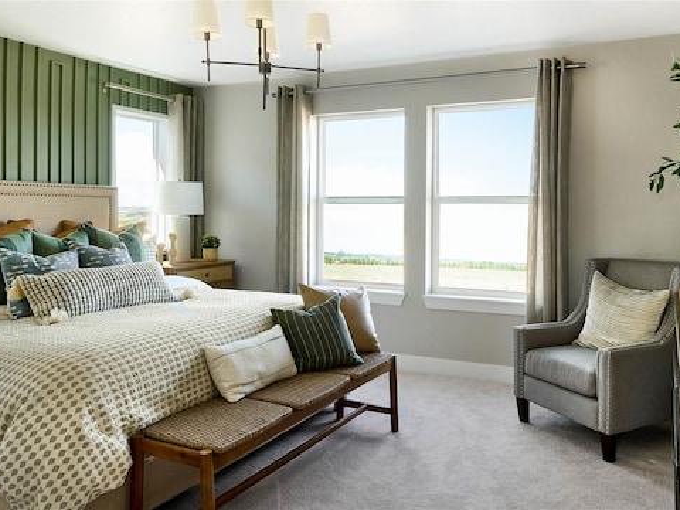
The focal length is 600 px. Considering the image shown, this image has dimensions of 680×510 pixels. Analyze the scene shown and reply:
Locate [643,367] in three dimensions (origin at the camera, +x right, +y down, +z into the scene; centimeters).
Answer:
(157, 58, 301)

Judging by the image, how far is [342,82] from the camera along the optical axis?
16.4ft

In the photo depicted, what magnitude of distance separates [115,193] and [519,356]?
333 centimetres

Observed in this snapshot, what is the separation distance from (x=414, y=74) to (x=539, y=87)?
104cm

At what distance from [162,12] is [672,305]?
3.44m

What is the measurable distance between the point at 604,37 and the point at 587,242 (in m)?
1.39

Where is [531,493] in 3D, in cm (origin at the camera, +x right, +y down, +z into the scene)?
(87, 108, 266)

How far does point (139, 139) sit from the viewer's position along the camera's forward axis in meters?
5.31

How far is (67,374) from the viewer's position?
2.15 metres

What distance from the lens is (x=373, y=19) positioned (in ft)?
12.0

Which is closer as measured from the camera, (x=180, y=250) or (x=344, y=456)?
(x=344, y=456)

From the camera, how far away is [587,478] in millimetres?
2815

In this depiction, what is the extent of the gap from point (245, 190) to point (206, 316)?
2658mm

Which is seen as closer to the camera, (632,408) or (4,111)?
(632,408)

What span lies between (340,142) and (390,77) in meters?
0.74

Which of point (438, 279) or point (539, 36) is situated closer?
point (539, 36)

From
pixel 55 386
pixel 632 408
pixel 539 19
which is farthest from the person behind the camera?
pixel 539 19

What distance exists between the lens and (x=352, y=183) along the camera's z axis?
521cm

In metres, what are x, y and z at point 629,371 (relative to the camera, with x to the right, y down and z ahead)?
(1.48, 0.60, 2.98)

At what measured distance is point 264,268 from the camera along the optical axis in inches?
216

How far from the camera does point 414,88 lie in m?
4.73

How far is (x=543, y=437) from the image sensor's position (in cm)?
334

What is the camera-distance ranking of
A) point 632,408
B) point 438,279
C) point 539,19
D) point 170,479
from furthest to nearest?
point 438,279 → point 539,19 → point 632,408 → point 170,479
